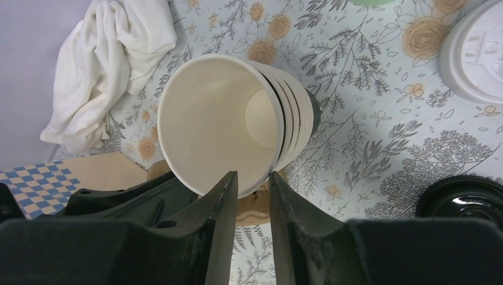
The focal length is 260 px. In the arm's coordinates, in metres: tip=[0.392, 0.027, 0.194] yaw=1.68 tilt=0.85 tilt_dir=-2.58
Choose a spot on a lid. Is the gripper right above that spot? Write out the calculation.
Lid: at (461, 196)
Spot straight below the gripper: (322, 141)
Error right in the picture ≈ 0.141 m
Error up in the picture ≈ -0.046 m
Picture right, in the arm's axes = (cos(yaw), sin(yaw)) = (cos(1.68), sin(1.68)) = (-0.109, 0.994)
Picture up, in the arm's axes = (-sin(yaw), cos(yaw)) = (-0.994, -0.109)
Move = error right × picture right + error up × picture up = 0.141 × (-0.109, 0.994) + (-0.046) × (-0.994, -0.109) = (0.030, 0.145) m
New position = tip + move = (0.392, 0.027) + (0.030, 0.145) = (0.422, 0.172) m
Distance to move = √(0.030² + 0.145²) = 0.148 m
Lined up (within 0.02 m)? 0.148 ≥ 0.02, so no
